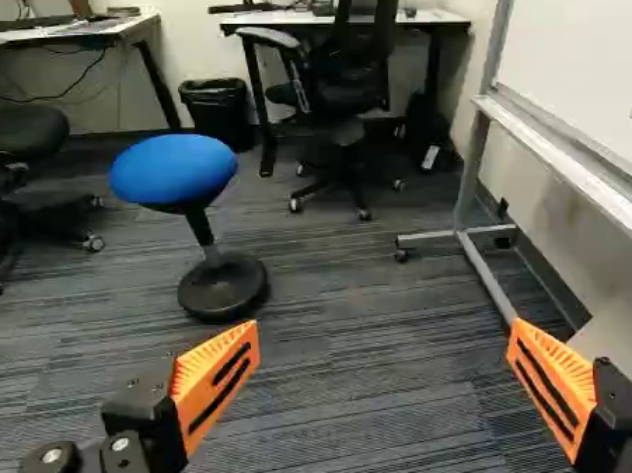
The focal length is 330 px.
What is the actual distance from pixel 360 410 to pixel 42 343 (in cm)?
113.0

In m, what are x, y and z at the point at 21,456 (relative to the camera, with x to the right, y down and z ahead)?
(-0.786, 0.596, 0.984)

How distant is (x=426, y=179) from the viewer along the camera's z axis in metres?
1.966

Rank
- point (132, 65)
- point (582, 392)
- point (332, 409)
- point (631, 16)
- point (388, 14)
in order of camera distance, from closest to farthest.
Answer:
point (582, 392) → point (631, 16) → point (332, 409) → point (388, 14) → point (132, 65)

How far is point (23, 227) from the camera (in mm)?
1767

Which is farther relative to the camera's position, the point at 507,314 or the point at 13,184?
the point at 13,184

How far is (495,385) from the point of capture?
0.934m

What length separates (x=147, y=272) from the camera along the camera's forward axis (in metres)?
1.544

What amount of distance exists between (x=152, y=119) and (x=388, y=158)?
64.61 inches

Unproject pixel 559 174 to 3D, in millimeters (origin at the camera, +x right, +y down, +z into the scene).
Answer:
(513, -135, 631)

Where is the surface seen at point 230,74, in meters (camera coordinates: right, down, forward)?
(-0.534, -1.049, 2.346)

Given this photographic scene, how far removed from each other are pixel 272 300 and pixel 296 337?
0.213 metres

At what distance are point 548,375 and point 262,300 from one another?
4.162 feet

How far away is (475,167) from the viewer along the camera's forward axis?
118.1 centimetres

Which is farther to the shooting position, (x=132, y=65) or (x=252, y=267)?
(x=132, y=65)

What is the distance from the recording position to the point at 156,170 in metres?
0.939

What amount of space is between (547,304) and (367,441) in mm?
850

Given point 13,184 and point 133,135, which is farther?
point 133,135

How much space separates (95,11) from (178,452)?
8.770 feet

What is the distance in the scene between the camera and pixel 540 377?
0.129m

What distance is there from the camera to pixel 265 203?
6.217 feet

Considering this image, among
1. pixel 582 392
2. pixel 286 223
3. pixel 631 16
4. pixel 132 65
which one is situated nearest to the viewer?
pixel 582 392

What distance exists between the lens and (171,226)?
1805mm
